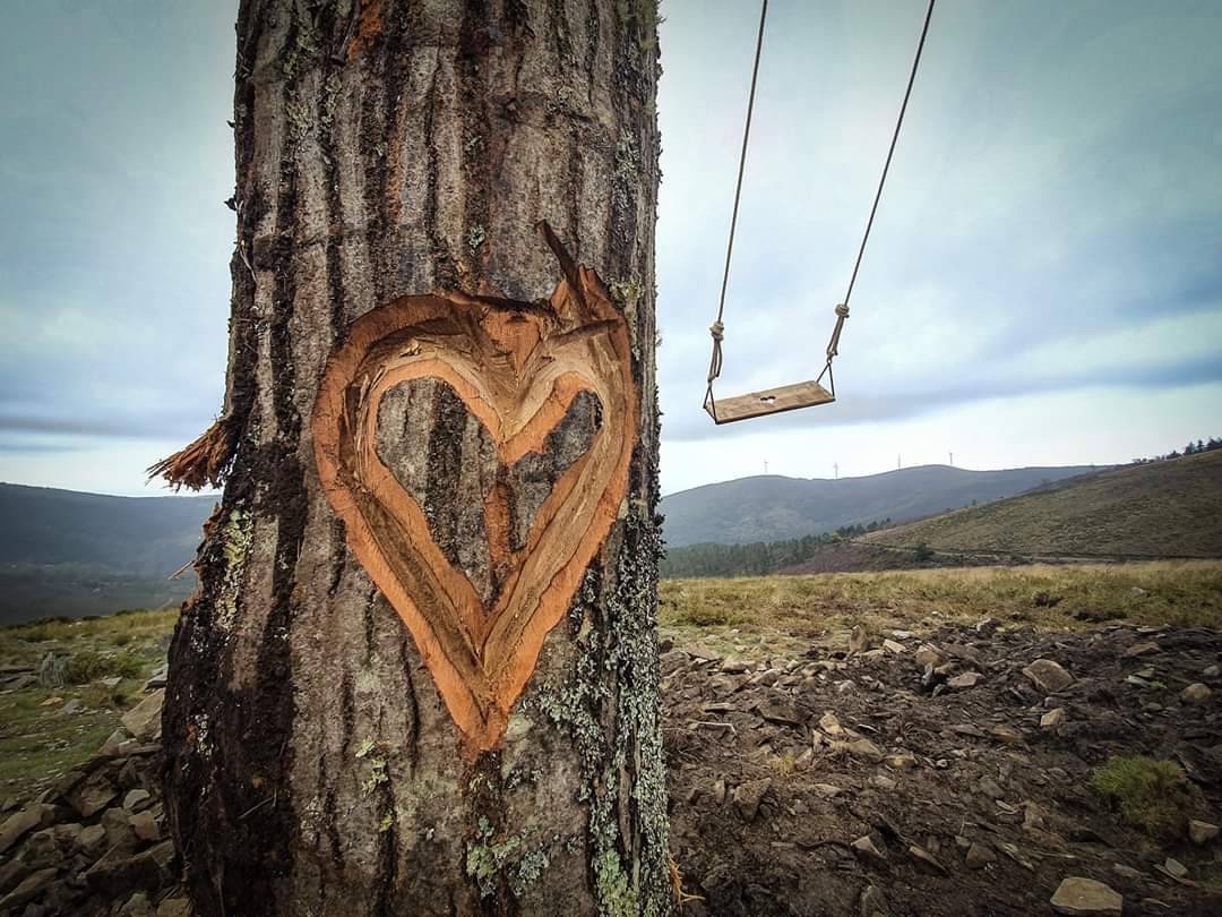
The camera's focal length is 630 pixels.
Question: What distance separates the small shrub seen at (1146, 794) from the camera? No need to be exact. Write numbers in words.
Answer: Two hundred seventeen centimetres

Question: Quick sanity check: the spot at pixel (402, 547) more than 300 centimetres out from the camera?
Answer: No

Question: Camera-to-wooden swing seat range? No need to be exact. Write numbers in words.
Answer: Two hundred seventy centimetres

